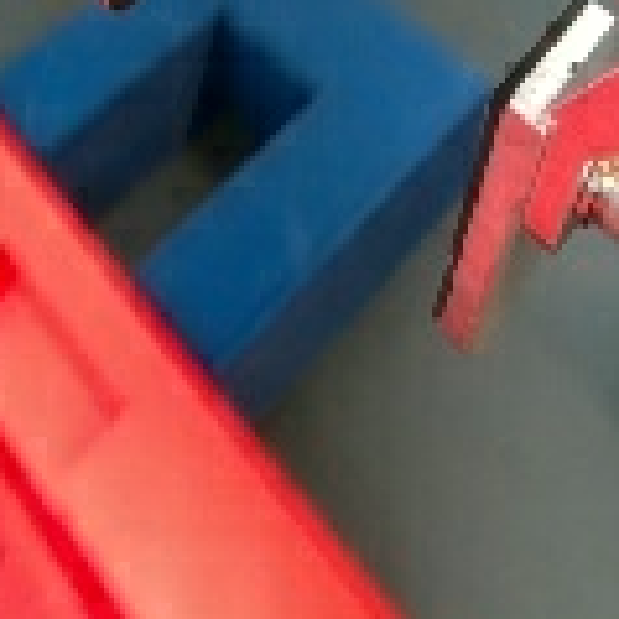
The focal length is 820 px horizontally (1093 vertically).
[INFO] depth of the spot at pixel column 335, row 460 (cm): 20.3
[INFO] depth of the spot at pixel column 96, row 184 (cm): 22.7
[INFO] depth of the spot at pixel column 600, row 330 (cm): 22.3
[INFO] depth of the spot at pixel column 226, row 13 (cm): 23.3
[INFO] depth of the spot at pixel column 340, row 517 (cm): 19.6
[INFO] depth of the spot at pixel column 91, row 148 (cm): 21.9
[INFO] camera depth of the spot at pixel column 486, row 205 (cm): 12.2
